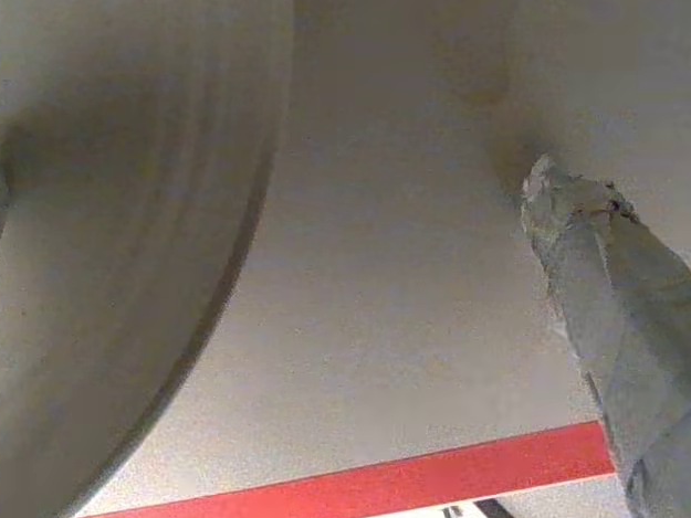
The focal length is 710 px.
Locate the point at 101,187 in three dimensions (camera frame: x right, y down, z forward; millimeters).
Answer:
(-47, -14, 132)

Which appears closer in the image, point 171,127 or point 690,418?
point 690,418

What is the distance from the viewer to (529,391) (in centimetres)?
14.5

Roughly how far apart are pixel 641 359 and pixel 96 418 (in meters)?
0.083

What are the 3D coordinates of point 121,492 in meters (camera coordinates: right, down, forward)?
(-0.043, 0.045, 0.133)

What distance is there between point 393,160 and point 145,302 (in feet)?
0.178

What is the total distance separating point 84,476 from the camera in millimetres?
111

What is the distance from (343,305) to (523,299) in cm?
3.4

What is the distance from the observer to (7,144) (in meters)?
0.129

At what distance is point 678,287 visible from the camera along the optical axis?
9.7 centimetres

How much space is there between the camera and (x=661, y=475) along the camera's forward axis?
0.088 m

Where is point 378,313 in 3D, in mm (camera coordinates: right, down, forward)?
(6, 10, 142)

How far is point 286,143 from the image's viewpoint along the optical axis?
0.448 feet

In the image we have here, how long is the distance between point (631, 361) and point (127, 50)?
0.098 metres

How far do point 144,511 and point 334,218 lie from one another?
0.067 m

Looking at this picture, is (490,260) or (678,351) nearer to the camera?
(678,351)

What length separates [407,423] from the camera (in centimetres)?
14.2

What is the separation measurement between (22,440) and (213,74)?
0.075 metres

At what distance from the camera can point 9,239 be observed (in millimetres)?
130

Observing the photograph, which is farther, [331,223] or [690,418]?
[331,223]

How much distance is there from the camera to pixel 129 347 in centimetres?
12.3
